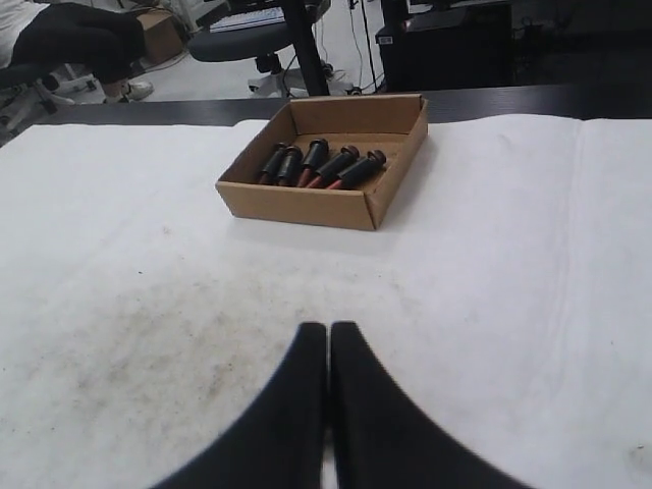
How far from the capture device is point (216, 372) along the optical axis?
0.34 metres

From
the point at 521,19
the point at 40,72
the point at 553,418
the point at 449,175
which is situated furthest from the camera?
the point at 40,72

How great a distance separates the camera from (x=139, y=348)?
1.230ft

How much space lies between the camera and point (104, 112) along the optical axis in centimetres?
78.3

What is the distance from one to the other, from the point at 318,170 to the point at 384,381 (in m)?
0.38

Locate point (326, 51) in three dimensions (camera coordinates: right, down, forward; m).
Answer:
(-0.006, -0.930, 2.735)

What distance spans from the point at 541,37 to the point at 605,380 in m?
1.96

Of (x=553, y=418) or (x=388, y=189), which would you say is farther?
(x=388, y=189)

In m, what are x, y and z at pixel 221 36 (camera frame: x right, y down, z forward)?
(-0.415, -0.728, 1.968)

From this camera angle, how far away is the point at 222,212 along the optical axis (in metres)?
0.49

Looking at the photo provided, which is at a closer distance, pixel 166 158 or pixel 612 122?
pixel 612 122

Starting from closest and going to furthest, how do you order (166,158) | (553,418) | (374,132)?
(553,418) → (374,132) → (166,158)

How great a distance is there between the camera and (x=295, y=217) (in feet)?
1.43

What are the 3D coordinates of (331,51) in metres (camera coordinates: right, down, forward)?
(0.022, -0.927, 2.724)

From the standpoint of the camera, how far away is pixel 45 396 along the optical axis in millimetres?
362

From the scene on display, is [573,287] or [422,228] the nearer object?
[573,287]

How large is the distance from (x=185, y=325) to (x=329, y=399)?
0.970 ft

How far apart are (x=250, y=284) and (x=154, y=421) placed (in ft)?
0.39

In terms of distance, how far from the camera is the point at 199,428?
310 millimetres

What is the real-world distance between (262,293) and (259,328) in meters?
0.03

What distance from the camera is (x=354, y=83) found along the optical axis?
2.35m

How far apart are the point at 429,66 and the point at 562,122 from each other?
1392mm

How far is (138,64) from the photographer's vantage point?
3281mm
